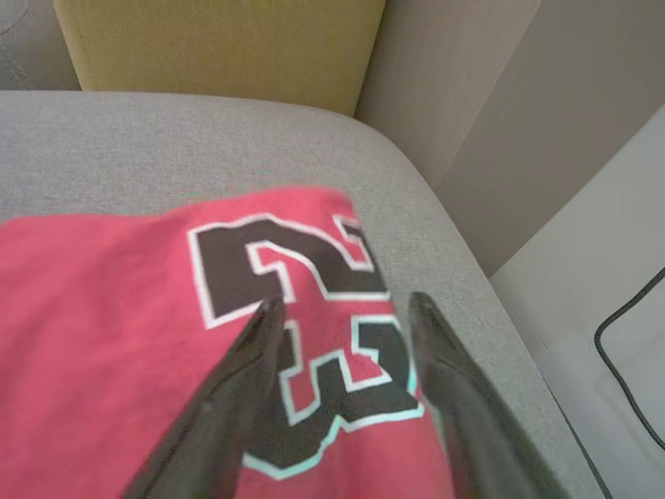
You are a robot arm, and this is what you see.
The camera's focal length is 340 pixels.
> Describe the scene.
A red piece of fabric with large black, white-edged characters lies on a grey upholstered seat, with two blurry dark gripper fingers in front of it. A mustard-yellow cushion-like object stands at the back. To the right are a beige-grey panel and a pale surface with a thin black cable.
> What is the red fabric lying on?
The red fabric is lying on a grey upholstered seat.
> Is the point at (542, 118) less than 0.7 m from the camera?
Yes.
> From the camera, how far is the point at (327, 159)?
Roughly 0.268 m.
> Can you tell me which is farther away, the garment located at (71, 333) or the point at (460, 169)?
The point at (460, 169).
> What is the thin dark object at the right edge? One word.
Cable
